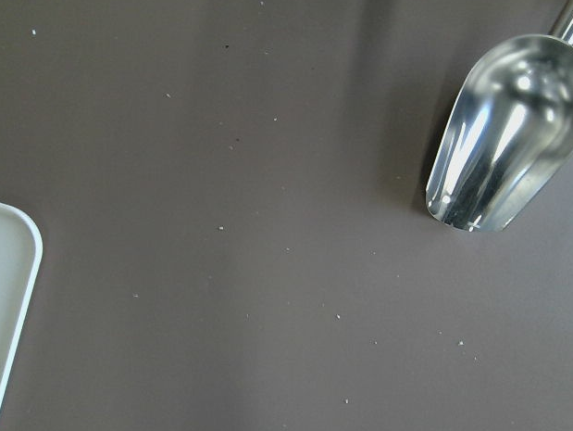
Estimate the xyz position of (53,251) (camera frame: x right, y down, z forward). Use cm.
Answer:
(-18.0, 2.8, 33.2)

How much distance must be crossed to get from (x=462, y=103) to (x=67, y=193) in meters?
0.305

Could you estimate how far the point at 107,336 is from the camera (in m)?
0.335

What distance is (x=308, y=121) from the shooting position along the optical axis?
33.4 cm

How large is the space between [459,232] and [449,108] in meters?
0.098

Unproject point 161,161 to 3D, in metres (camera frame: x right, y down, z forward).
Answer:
(-0.097, -0.042, 0.332)

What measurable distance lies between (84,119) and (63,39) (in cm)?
6.3

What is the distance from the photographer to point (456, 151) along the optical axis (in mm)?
321

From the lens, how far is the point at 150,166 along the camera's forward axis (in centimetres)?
33.2

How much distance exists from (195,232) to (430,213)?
184 millimetres

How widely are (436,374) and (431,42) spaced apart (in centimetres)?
26.3

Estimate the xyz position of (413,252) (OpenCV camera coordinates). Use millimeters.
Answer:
(100, 29, 339)

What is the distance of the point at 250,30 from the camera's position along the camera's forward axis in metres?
0.331

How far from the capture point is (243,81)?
33.2 cm

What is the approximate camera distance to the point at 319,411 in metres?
0.340

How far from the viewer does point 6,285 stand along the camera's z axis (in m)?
0.329

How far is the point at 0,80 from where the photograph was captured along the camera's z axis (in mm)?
328

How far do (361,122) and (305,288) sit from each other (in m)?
0.137
